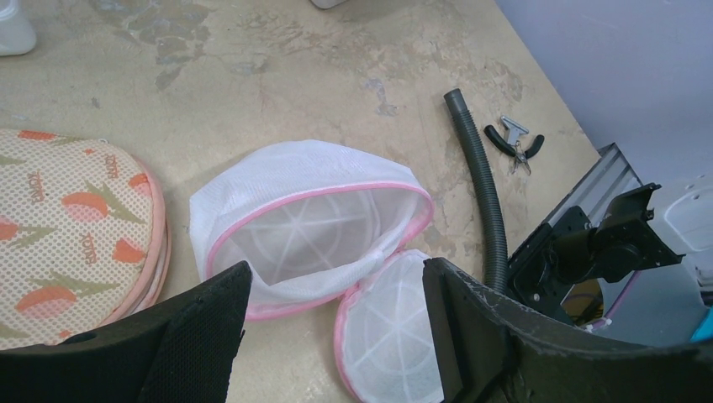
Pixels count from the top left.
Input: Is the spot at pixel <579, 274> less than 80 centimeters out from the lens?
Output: yes
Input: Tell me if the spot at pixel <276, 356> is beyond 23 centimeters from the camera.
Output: yes
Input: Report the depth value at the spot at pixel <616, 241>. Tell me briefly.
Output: It's 38.6 centimeters away.
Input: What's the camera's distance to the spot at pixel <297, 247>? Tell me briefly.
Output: 35.4 centimeters.
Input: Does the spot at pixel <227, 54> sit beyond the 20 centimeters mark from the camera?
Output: yes
